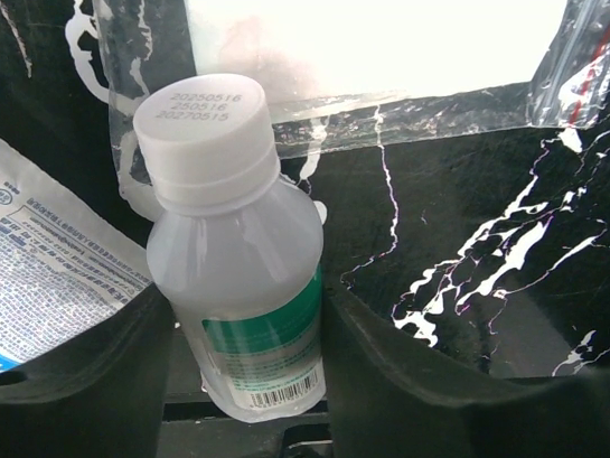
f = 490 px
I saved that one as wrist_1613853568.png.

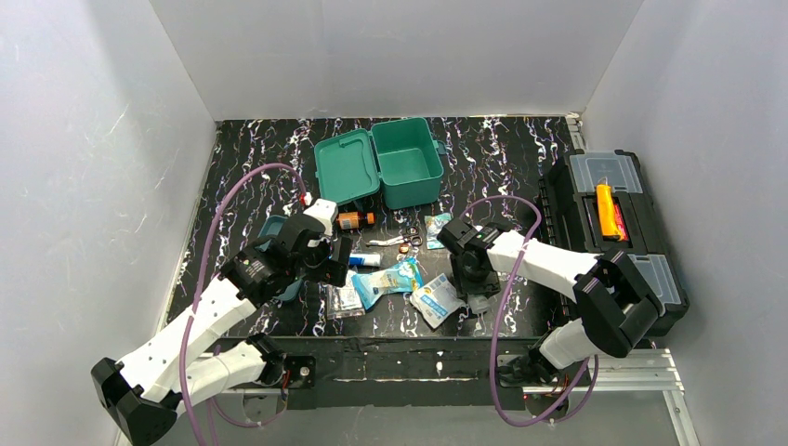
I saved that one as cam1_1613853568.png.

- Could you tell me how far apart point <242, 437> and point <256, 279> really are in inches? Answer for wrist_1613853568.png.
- 6.8 inches
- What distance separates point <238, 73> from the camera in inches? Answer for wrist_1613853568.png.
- 4.5 inches
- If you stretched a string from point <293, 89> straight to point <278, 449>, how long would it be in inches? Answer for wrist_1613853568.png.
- 8.4 inches
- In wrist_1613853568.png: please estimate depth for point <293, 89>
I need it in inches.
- 4.8 inches
